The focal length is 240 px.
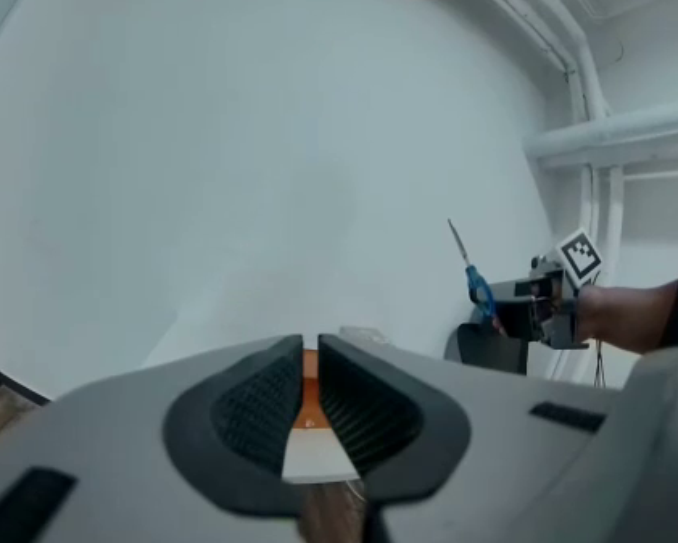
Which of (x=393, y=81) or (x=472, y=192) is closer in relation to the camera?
(x=393, y=81)

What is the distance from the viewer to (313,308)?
0.96 metres

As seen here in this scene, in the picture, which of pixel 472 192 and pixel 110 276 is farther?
pixel 472 192

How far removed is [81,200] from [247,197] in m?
0.63

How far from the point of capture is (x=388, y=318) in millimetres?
1087

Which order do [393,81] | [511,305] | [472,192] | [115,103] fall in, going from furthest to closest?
1. [472,192]
2. [393,81]
3. [115,103]
4. [511,305]

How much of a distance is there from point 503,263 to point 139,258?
1.73 meters

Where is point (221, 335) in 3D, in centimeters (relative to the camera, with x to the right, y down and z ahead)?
(-40.3, 23.9, 80.1)

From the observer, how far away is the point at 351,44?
0.74 metres

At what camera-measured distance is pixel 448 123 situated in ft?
3.21

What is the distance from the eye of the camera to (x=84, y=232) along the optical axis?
0.59 metres

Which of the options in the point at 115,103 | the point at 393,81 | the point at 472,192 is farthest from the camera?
the point at 472,192

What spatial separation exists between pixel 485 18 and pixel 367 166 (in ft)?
4.90

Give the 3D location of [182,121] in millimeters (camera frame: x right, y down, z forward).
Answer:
(-537, -501, 624)

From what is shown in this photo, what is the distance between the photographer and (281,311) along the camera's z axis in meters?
0.92

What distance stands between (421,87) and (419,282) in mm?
895

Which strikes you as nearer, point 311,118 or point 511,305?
point 511,305

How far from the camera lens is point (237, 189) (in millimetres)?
754

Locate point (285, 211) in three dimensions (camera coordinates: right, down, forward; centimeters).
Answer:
(-18.8, -21.0, 83.0)

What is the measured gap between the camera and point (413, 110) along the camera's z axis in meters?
0.90

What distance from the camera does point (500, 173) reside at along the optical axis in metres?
1.16

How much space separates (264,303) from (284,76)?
86.9 cm

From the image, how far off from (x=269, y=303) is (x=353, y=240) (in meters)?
0.40
